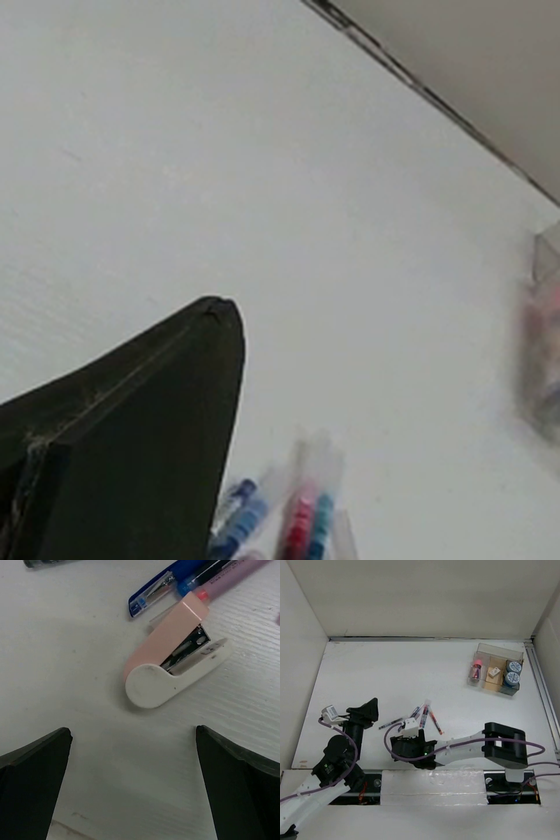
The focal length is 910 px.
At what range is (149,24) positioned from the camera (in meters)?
0.56

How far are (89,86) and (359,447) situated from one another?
244mm

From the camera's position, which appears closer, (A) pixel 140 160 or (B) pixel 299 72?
(A) pixel 140 160

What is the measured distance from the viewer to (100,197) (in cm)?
47.1

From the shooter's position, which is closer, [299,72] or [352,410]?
[352,410]

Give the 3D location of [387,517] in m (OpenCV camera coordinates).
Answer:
(0.059, 0.129, 0.501)

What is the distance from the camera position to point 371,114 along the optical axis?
0.71 m

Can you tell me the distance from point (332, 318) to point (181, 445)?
1.415 ft

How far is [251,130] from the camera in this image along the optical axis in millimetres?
584

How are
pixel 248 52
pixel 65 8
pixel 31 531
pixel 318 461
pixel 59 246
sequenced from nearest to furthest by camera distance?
pixel 31 531, pixel 59 246, pixel 318 461, pixel 65 8, pixel 248 52

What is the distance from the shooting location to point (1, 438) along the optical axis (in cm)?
9.6

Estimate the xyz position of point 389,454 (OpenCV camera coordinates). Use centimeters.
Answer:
(6.4, 10.0, 52.7)

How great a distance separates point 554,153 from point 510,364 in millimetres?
308

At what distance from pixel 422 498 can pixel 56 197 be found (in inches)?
10.25

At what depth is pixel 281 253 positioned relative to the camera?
0.55 m

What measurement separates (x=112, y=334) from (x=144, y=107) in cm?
15.2

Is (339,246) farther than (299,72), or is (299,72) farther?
(299,72)

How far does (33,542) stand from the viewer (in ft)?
0.28

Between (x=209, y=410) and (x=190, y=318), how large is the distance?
0.53 inches

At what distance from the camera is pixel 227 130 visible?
570 mm

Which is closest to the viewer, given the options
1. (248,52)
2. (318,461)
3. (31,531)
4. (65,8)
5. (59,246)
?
(31,531)

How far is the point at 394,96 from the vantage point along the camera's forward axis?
0.75 m

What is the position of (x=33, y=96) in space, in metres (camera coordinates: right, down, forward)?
(-0.120, -0.092, 0.474)
